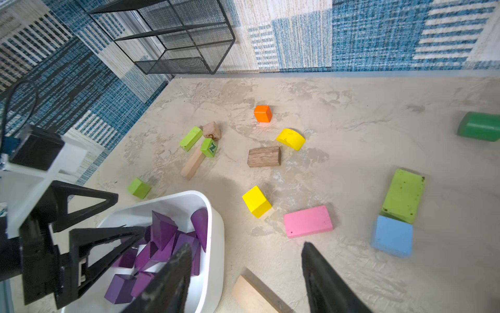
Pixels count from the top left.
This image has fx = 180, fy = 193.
Operator: How much distance separates the camera from the pink bar seen at x=308, y=220? A rough figure will do.
Robot: 24 cm
Operator: How long does the pink bar seen at x=308, y=220 measure from end to end? A rough figure will do.
Robot: 6 cm
Operator: Work out how far the storage bin seen at x=217, y=230 is from the pink bar seen at x=308, y=220. A rough figure will do.
Robot: 13 cm
Operator: Camera-to-storage bin seen at x=217, y=230 range? A rough figure will do.
Robot: 26 cm
